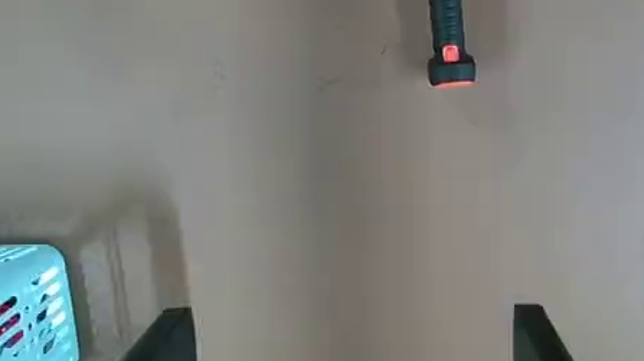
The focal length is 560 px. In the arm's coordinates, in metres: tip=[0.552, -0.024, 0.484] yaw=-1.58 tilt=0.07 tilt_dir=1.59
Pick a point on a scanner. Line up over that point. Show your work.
Scanner: pixel (450, 5)
Spot straight below the gripper: (412, 112)
Offset right in the image ≈ 0.040 m
Offset up in the image ≈ 0.114 m
Image right, in the arm's axes = (cos(yaw), sin(yaw)) = (cos(-1.58), sin(-1.58)) = (-0.009, -1.000)
Image up, in the arm's axes = (-sin(yaw), cos(yaw)) = (1.000, -0.009)
Move = offset right × image right + offset up × image up = 0.040 × (-0.009, -1.000) + 0.114 × (1.000, -0.009) = (0.114, -0.041) m
Goal = tip + move = (0.552, -0.024) + (0.114, -0.041) = (0.666, -0.065) m
Distance to move = √(0.114² + (-0.041)²) = 0.121 m
Already lined up (within 0.02 m)? 0.121 ≥ 0.02, so no
